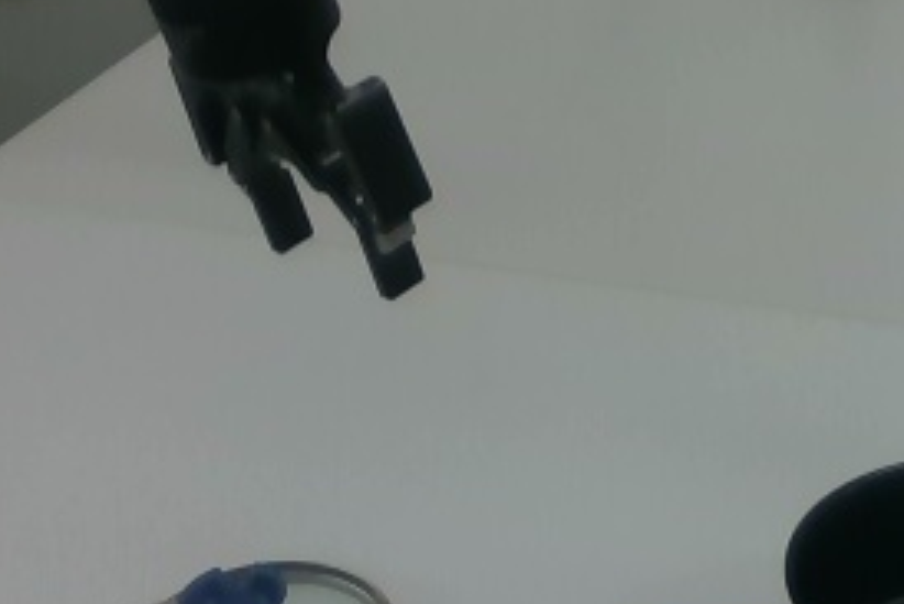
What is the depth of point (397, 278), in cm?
87.9
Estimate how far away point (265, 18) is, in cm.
82.5
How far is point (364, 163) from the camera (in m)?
0.832
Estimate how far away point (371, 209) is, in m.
0.847
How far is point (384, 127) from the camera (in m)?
0.835
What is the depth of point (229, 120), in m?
0.887
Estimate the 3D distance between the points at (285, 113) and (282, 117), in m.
0.003
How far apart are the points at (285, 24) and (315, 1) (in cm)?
1.9
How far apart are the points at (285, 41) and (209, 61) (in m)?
0.033
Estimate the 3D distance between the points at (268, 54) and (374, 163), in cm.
6.3
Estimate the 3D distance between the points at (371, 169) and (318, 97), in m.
0.040
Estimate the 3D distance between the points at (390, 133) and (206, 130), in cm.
13.4
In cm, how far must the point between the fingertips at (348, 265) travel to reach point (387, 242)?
6.4
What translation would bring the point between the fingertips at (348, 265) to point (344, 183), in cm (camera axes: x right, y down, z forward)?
0.6, -3.2, -6.8
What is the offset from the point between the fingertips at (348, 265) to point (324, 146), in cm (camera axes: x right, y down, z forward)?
-0.4, -4.8, -6.0
